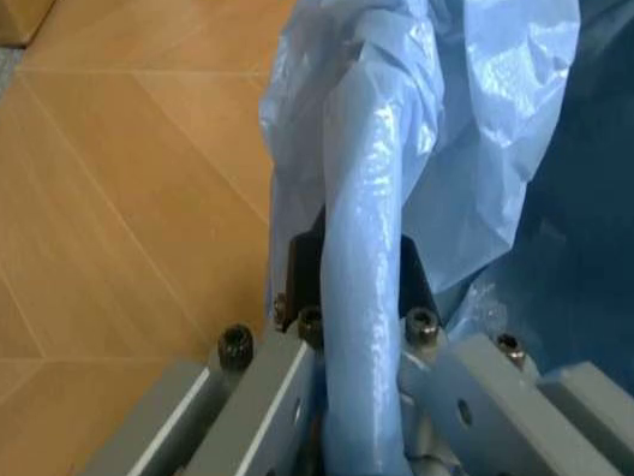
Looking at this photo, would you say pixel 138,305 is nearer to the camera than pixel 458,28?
No
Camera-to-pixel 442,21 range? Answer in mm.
114 mm
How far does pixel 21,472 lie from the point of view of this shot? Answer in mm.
390 mm
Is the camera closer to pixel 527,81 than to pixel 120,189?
Yes
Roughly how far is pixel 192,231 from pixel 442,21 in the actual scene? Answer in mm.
463 mm
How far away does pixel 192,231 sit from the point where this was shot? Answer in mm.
526 mm
